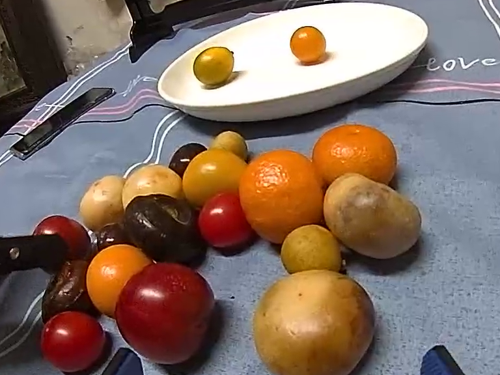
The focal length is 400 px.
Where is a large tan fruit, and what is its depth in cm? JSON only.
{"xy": [312, 329], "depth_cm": 13.1}
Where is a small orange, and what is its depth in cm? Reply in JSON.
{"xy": [308, 43], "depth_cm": 34.2}
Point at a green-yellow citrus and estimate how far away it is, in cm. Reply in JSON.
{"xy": [212, 66], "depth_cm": 35.2}
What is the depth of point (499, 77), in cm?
26.3
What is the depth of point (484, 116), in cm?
23.5
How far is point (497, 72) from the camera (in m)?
0.267
